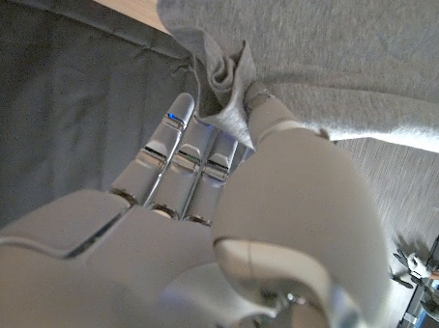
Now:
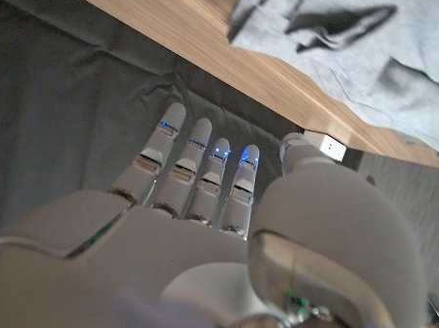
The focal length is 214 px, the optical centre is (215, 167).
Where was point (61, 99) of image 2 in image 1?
[126, 81]
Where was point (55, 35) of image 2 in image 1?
[120, 44]
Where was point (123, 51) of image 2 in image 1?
[156, 48]
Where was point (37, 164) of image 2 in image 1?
[117, 119]
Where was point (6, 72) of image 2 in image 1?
[100, 68]
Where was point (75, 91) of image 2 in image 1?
[133, 75]
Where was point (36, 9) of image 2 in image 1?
[110, 30]
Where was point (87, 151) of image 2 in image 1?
[141, 111]
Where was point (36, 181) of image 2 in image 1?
[117, 129]
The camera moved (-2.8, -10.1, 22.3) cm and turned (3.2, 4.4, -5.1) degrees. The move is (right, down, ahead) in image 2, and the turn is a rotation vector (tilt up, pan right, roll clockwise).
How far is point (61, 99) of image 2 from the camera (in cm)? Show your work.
In image 1: (126, 81)
Lens distortion: small, but non-square pixels can throw off triangulation
Depth by eye ≈ 30.5 cm
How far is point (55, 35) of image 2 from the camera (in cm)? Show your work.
In image 1: (120, 44)
Lens distortion: small, but non-square pixels can throw off triangulation
Depth by eye ≈ 29.0 cm
